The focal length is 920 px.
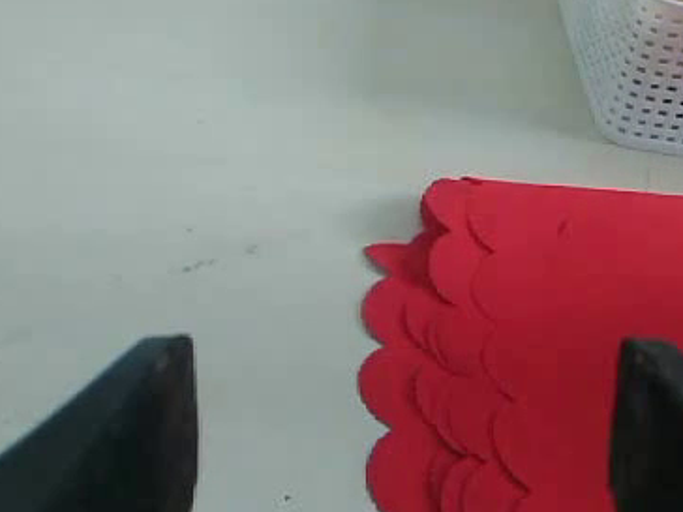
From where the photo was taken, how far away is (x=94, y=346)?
0.343 meters

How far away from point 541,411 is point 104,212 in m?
0.195

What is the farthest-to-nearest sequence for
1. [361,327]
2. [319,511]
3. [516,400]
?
1. [361,327]
2. [516,400]
3. [319,511]

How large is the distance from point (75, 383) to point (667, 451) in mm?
263

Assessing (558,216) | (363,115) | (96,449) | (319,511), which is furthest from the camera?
(363,115)

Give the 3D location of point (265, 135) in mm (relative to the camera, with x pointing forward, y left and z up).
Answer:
(450, 37, 59)

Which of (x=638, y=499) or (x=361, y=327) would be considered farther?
(x=361, y=327)

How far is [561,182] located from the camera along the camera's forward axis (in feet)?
1.475

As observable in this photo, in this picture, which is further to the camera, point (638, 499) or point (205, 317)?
point (205, 317)

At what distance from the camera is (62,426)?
9.5cm

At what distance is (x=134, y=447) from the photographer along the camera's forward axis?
99 millimetres

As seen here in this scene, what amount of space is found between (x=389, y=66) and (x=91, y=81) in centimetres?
16.0

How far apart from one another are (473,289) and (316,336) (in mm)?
68

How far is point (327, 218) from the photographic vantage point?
1.343 ft

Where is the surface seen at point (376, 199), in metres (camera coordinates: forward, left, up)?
(0.422, -0.016, 0.026)

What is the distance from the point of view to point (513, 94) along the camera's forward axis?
507mm

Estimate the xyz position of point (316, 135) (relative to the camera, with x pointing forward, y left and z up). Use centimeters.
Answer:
(45.5, 1.3, 5.9)

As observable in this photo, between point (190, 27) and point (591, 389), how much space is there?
30.6cm

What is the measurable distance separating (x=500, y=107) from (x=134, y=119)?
193 mm

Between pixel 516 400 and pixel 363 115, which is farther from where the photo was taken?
pixel 363 115

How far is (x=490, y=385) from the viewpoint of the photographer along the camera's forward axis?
344mm

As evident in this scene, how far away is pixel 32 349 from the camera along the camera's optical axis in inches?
13.37

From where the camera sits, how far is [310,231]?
1.314ft
